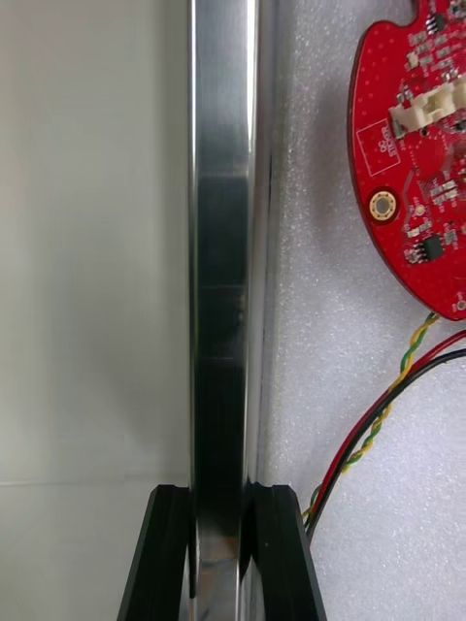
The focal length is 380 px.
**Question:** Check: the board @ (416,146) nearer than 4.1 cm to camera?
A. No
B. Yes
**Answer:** A.

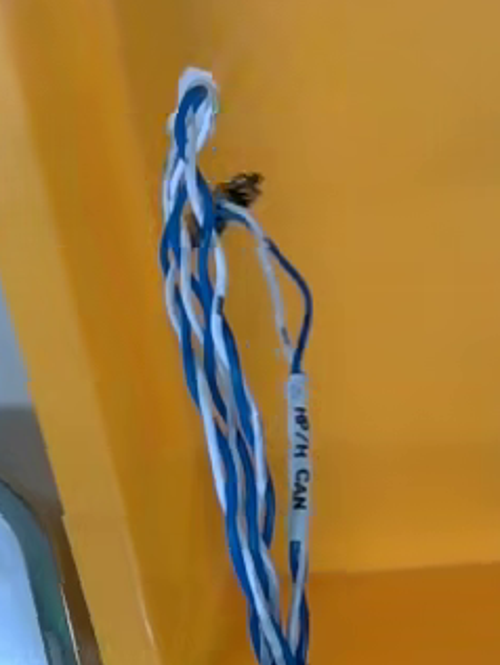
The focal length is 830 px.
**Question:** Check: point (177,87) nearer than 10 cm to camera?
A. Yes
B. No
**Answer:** B.

